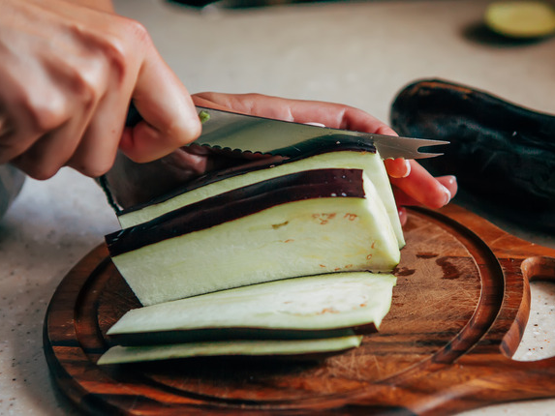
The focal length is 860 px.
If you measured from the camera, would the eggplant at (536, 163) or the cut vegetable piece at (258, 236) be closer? the cut vegetable piece
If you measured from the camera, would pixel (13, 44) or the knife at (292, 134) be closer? pixel (13, 44)
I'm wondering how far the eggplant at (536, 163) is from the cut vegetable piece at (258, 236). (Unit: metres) 0.155 metres
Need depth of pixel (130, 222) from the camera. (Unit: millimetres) 402 millimetres
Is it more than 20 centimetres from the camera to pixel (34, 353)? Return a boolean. true
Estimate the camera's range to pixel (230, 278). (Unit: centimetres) 39.3 centimetres
